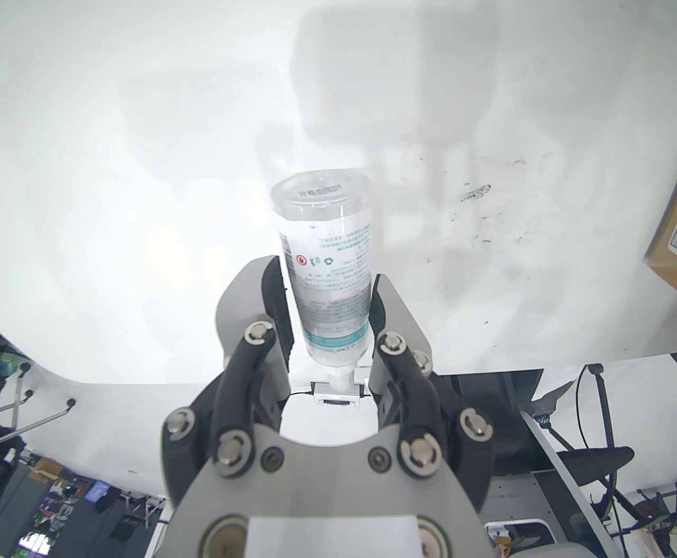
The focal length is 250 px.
Estimate the distance from the camera to the surface at (464, 372). Give it in centimeters.
19.8
Could you figure out which of the surface at (189, 58) and the surface at (557, 252) is farther away?
surface at (557, 252)
Work out whether the surface at (199, 243) or the surface at (207, 71) is the more distant one.
surface at (199, 243)
nearer the camera? the surface at (80, 275) or the surface at (389, 437)
surface at (389, 437)
